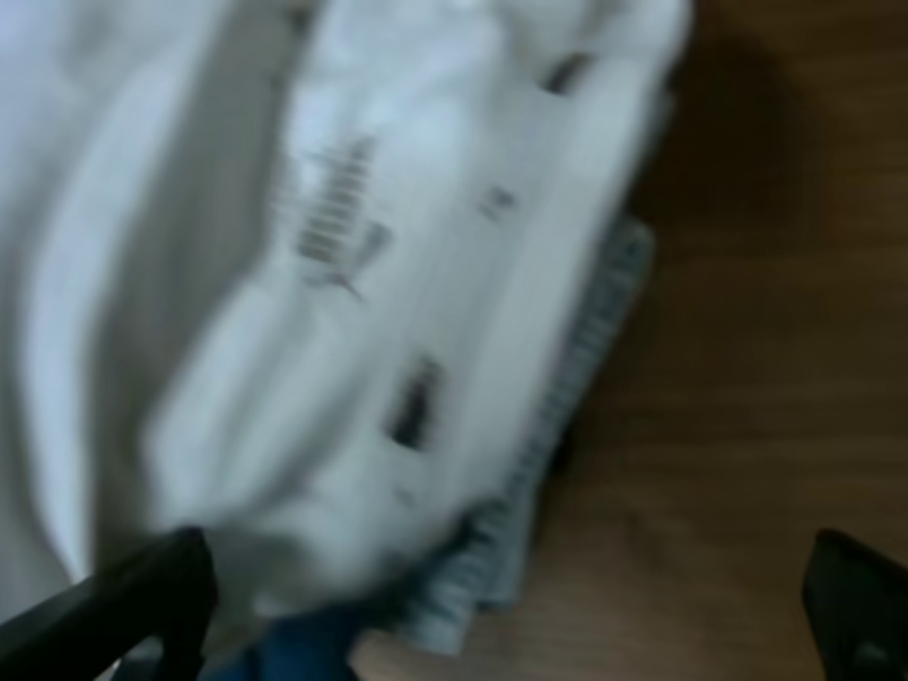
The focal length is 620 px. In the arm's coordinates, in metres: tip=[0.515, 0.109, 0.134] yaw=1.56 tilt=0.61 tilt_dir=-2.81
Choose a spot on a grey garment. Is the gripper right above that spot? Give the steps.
Grey garment: pixel (468, 583)
Spot straight below the gripper: (595, 471)
Gap right in the picture ≈ -0.026 m
Gap up in the picture ≈ -0.023 m
Picture right, in the arm's axes = (cos(yaw), sin(yaw)) = (cos(1.56), sin(1.56)) = (0.011, 1.000)
Picture up, in the arm's axes = (-sin(yaw), cos(yaw)) = (-1.000, 0.011)
Move = gap right × picture right + gap up × picture up = -0.026 × (0.011, 1.000) + (-0.023) × (-1.000, 0.011) = (0.023, -0.026) m
New position = tip + move = (0.515, 0.109) + (0.023, -0.026) = (0.538, 0.083) m
Distance to move = √(0.023² + (-0.026)²) = 0.035 m
Lined up (within 0.02 m)? 0.035 ≥ 0.02, so no
